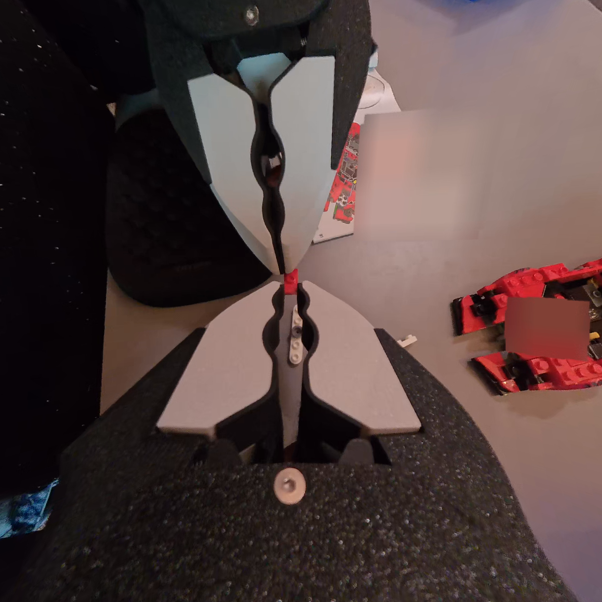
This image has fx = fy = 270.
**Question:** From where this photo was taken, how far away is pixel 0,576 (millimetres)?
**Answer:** Roughly 153 millimetres.

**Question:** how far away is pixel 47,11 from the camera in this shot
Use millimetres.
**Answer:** Roughly 179 millimetres.

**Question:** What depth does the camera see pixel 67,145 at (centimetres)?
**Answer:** Roughly 17.4 centimetres.

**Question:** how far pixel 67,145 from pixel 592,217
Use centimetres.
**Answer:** Roughly 38.9 centimetres.

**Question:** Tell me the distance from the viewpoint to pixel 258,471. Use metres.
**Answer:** Roughly 0.051 metres.

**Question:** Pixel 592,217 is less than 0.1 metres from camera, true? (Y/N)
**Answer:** N.

